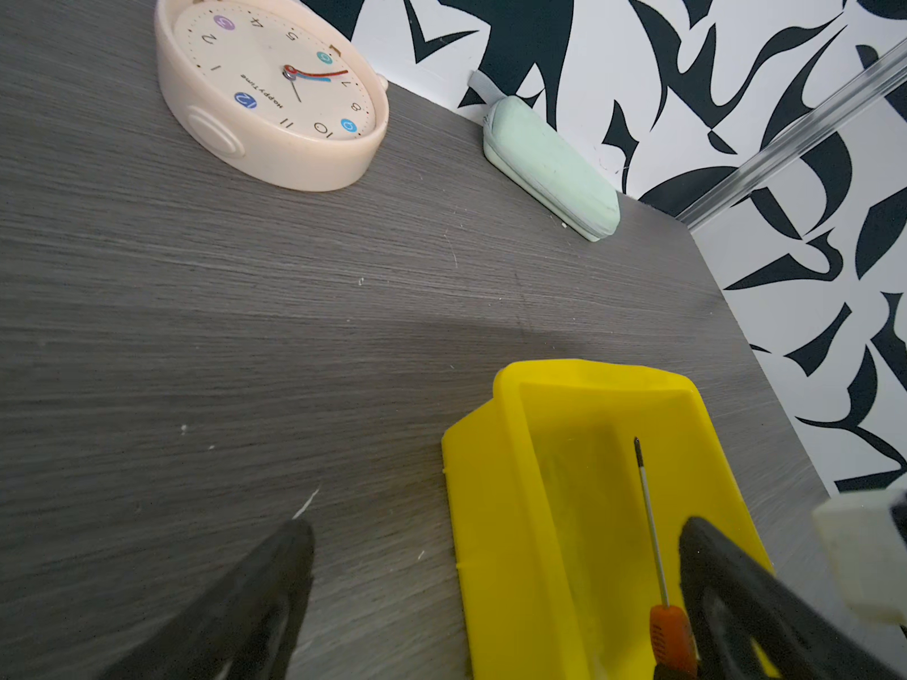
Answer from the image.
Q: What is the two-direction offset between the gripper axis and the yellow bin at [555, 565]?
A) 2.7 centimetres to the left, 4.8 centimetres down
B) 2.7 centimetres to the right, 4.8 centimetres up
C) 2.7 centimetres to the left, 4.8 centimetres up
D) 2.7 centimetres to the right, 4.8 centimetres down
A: D
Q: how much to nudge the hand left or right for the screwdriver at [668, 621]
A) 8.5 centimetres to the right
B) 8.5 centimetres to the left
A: A
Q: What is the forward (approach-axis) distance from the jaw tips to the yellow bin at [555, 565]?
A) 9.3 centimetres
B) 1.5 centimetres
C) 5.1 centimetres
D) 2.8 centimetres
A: D
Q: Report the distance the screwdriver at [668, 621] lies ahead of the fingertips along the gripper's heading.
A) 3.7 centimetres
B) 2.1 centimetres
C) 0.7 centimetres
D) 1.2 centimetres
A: A
